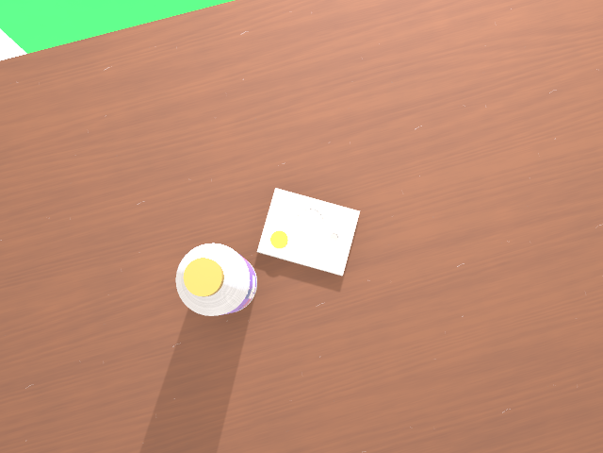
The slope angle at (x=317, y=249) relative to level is 0 deg.
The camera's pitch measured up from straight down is 7 deg.
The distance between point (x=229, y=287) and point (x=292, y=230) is 15 cm.
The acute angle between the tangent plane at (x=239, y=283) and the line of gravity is 29 deg.
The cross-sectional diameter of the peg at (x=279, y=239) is 2 cm.
